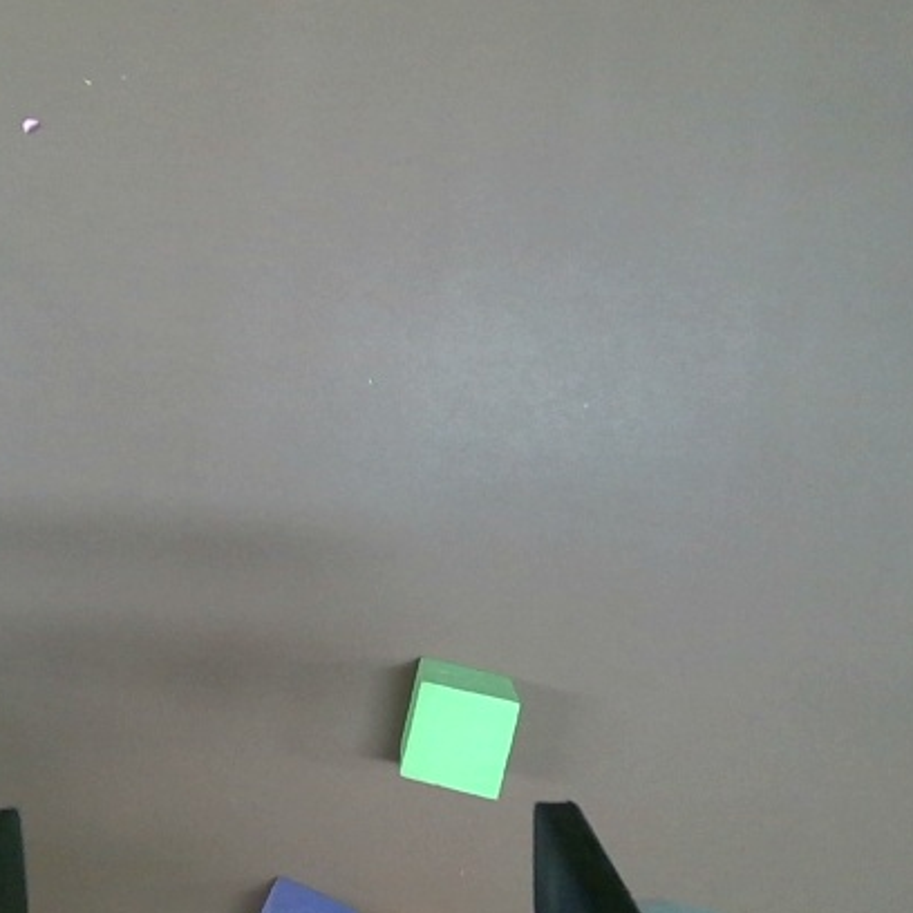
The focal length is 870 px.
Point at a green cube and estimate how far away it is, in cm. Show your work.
Location: (459, 726)
Endpoints: (408, 715), (510, 741)
Size in the image = √((510 - 408)² + (741 - 715)²) = 105 px
Real size ≈ 6.2 cm
Depth = focal length × real size / size in the image = 870 × 6.2 / 105 = 51.4 cm
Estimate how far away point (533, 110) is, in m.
0.54
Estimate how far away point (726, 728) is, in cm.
55.9
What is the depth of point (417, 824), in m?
0.57
